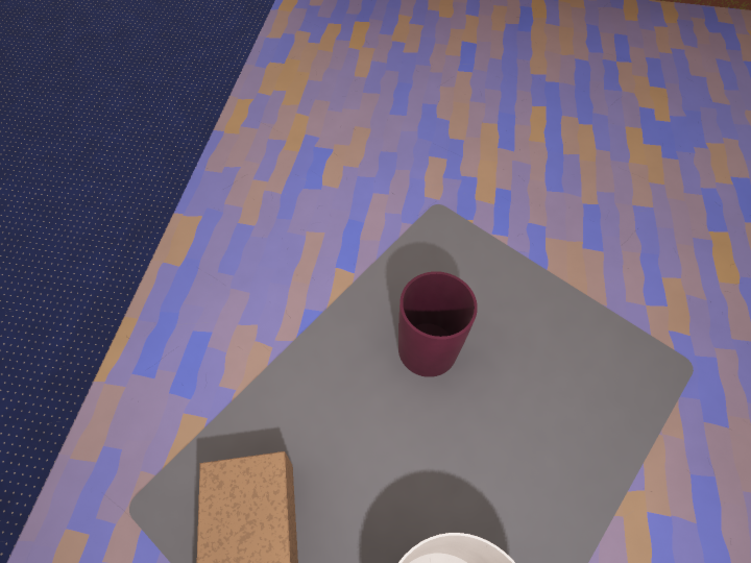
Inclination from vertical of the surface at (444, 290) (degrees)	2 deg
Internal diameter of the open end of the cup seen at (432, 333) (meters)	0.057 m
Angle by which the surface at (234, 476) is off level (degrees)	0 deg
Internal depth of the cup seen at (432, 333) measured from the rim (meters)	0.085 m
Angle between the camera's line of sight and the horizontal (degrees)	59 deg
